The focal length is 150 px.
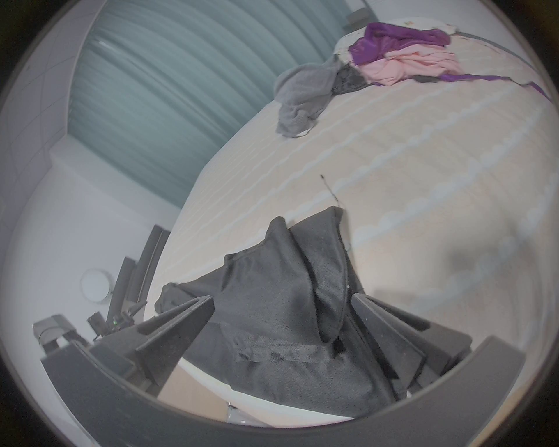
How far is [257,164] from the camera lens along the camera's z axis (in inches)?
15.68

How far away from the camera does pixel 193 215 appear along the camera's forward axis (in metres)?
0.641

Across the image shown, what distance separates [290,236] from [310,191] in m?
0.073

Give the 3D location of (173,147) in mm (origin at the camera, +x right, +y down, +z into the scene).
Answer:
(-1282, -924, 1485)

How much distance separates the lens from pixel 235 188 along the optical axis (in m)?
0.420

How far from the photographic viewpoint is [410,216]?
112 millimetres

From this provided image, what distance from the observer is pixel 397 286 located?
0.097 m

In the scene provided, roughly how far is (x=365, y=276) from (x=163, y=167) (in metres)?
2.446

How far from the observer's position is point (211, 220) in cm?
43.3

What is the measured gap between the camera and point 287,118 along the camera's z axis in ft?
0.974

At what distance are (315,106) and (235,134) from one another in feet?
3.368

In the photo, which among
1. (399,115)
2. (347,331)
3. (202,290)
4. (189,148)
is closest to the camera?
(347,331)

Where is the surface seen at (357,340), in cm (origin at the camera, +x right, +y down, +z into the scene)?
(6.3, 9.4, 9.3)

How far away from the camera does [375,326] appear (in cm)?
6.1

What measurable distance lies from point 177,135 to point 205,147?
36.8 centimetres

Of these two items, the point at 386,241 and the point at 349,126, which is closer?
the point at 386,241

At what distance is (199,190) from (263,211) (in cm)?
78.2

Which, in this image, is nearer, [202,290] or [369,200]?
[369,200]

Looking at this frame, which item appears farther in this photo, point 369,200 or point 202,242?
point 202,242

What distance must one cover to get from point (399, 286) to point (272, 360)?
0.142m

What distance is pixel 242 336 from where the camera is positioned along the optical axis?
16.1 centimetres

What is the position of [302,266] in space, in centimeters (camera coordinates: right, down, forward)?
(2.5, 4.7, 15.9)

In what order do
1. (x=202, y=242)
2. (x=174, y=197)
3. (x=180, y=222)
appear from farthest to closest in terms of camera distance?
(x=174, y=197), (x=180, y=222), (x=202, y=242)
